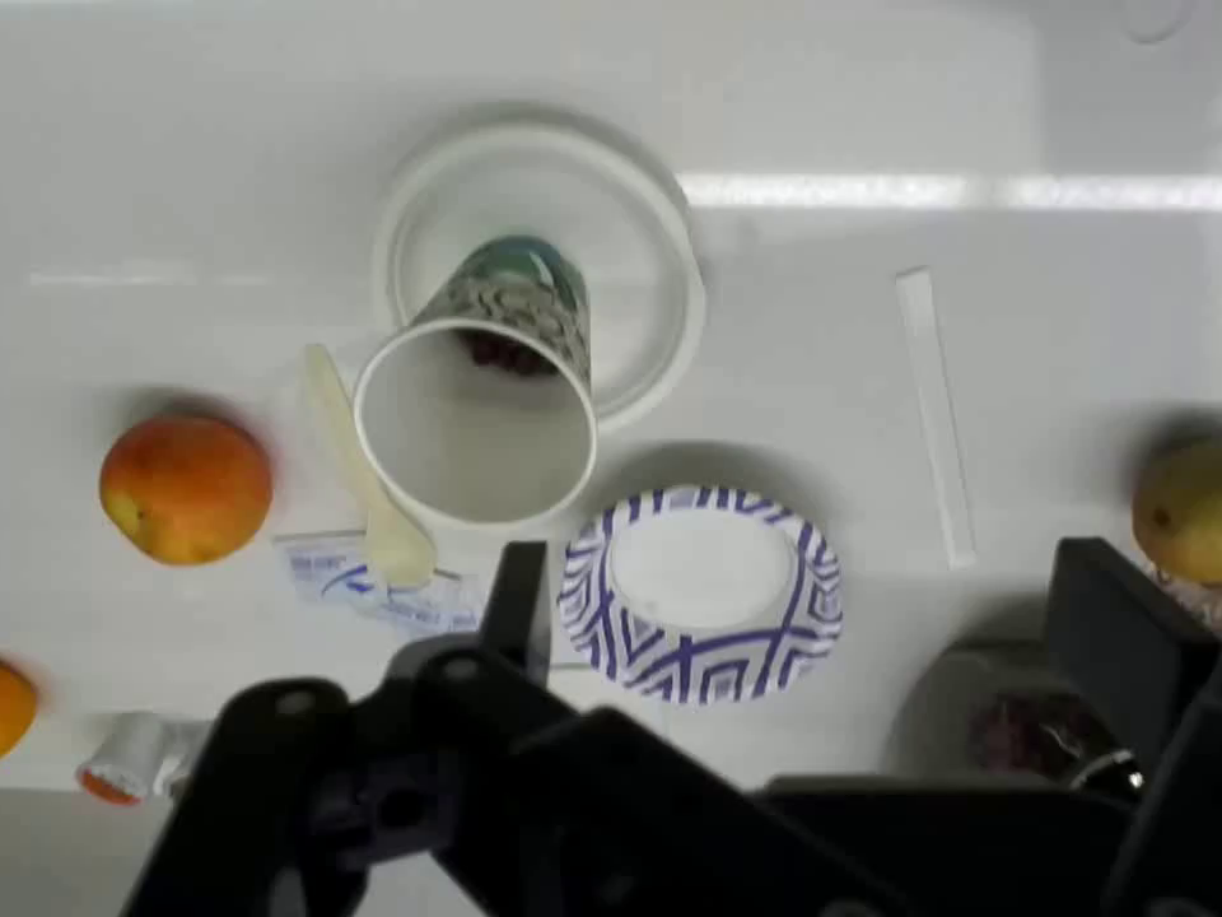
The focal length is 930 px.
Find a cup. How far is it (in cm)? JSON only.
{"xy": [476, 422], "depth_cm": 40.3}
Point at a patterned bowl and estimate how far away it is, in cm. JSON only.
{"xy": [703, 571], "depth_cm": 51.9}
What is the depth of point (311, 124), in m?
0.392
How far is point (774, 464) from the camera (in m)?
0.476
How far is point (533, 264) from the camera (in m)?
0.380
